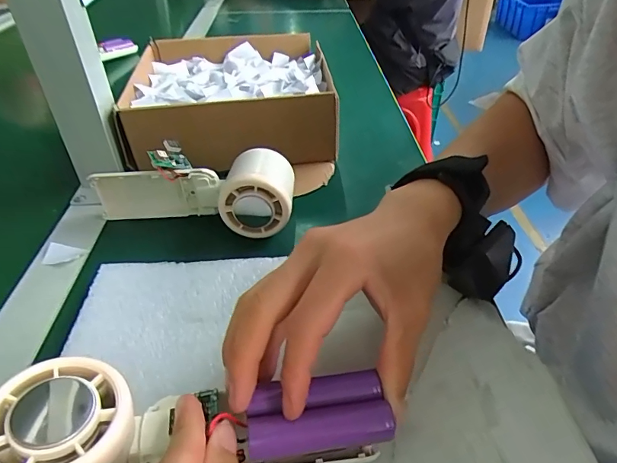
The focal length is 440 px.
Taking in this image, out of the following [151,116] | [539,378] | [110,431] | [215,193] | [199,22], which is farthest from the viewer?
[199,22]

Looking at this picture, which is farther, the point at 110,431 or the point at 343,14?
the point at 343,14

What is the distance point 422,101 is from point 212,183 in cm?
120.8

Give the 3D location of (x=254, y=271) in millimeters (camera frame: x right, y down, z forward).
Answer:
(-39, 28, 309)

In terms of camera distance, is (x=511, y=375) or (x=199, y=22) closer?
(x=511, y=375)

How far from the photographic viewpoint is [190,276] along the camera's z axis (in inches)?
12.17

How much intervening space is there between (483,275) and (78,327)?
0.255m

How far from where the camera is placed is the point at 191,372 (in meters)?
0.252

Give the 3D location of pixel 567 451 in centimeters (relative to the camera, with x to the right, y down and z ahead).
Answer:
(12.4, 10.6, 21.0)

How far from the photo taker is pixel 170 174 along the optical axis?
346 millimetres

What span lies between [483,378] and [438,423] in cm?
4.0

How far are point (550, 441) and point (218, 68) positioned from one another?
1.566 ft

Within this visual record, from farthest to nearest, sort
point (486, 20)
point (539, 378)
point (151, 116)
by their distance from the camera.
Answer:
point (486, 20)
point (151, 116)
point (539, 378)

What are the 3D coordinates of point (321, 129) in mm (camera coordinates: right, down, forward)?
(12, -97, 412)

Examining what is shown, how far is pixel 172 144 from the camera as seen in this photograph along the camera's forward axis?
34.8 cm

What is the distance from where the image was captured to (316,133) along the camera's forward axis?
41.6cm

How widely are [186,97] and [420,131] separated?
3.814ft

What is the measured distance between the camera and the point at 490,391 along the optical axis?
23.6 centimetres

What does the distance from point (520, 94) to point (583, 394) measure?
0.229m

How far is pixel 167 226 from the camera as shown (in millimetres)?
371

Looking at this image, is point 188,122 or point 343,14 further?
point 343,14

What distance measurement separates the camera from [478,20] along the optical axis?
1.664 m

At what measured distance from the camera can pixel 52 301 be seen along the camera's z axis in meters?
0.308
